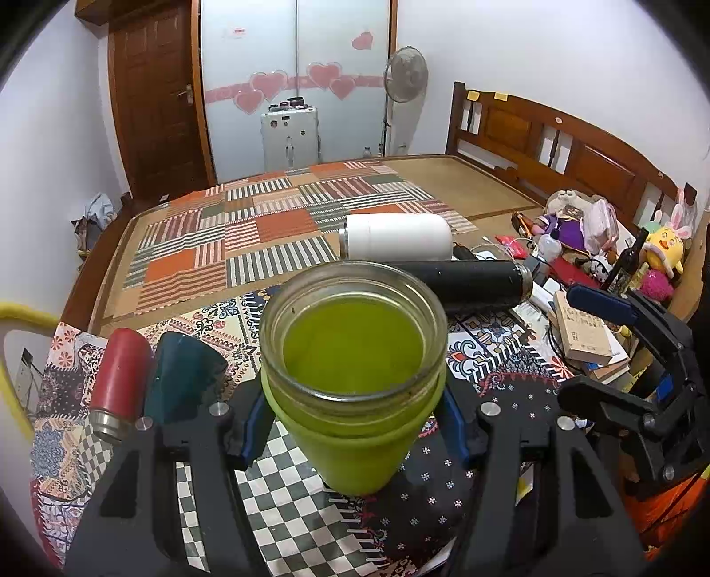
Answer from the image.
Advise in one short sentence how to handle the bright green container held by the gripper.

Keep it upright and grip its sides gently but firmly, in case there is something inside.

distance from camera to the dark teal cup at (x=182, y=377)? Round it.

18 cm

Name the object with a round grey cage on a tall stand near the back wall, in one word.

Fan

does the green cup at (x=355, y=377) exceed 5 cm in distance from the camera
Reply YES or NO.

YES

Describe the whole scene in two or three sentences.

A black gripper holds a bright green container with a metallic rim above patterned fabric, with red, dark teal, white and black cylindrical containers lying nearby. Behind them is a bed base with a wooden headboard, partly covered by a patchwork-patterned mat, and a pile of assorted items sits on the right. At the back of the room are a brown door, pale sliding doors decorated with pink hearts, a standing fan and a white suitcase.

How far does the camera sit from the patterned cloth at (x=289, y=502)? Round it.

16 cm

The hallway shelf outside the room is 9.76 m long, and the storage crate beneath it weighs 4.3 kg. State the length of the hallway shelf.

9.76 m

